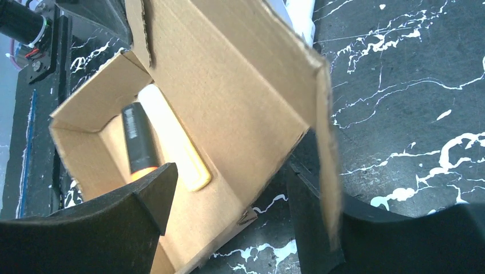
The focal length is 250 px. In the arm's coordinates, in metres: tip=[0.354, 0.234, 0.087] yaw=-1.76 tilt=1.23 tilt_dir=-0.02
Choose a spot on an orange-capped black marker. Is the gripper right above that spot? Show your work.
Orange-capped black marker: at (138, 138)
Spot straight below the gripper: (267, 183)
Error right in the image ~ -0.125 m
Error up in the image ~ 0.049 m
Image right, in the arm's axes = (cos(yaw), sin(yaw)) = (cos(-1.76), sin(-1.76)) = (-0.188, -0.982)
Image up, in the arm's axes = (-sin(yaw), cos(yaw)) = (0.982, -0.188)
Move = error right * image right + error up * image up = -0.125 * (-0.188, -0.982) + 0.049 * (0.982, -0.188) = (0.072, 0.114) m
New position = tip + move = (0.354, 0.234) + (0.072, 0.114) = (0.426, 0.348) m
Length of the move = sqrt(0.072**2 + 0.114**2) = 0.135 m
Lined up (within 0.02 m)? 0.135 >= 0.02, so no
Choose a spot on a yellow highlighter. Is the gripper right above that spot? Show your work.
Yellow highlighter: at (179, 150)
Spot straight below the gripper: (267, 183)
Error right in the image ~ -0.080 m
Error up in the image ~ 0.033 m
Image right, in the arm's axes = (cos(yaw), sin(yaw)) = (cos(-1.76), sin(-1.76)) = (-0.188, -0.982)
Image up, in the arm's axes = (-sin(yaw), cos(yaw)) = (0.982, -0.188)
Move = error right * image right + error up * image up = -0.080 * (-0.188, -0.982) + 0.033 * (0.982, -0.188) = (0.047, 0.072) m
New position = tip + move = (0.354, 0.234) + (0.047, 0.072) = (0.401, 0.306) m
Length of the move = sqrt(0.047**2 + 0.072**2) = 0.086 m
Lined up (within 0.02 m)? 0.086 >= 0.02, so no
